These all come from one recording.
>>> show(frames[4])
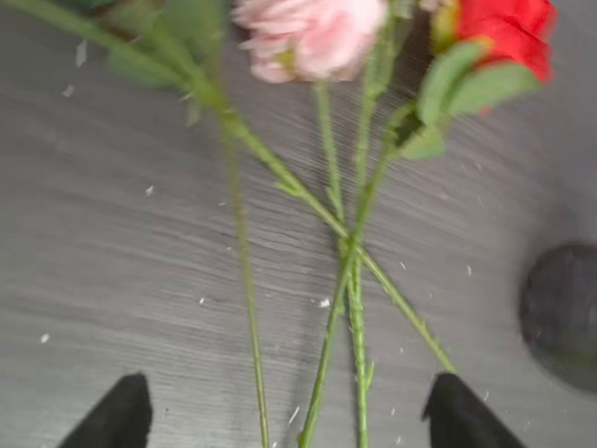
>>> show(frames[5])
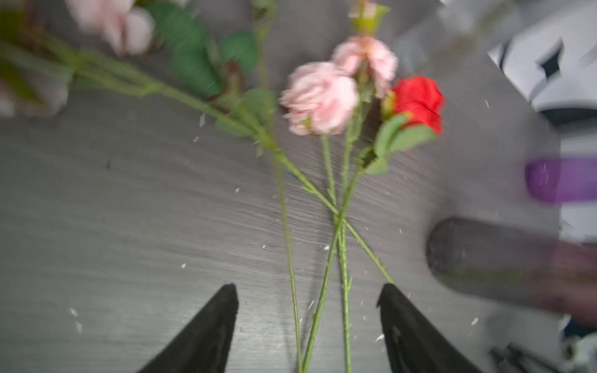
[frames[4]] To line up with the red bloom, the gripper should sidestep right.
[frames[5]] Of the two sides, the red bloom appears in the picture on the right.
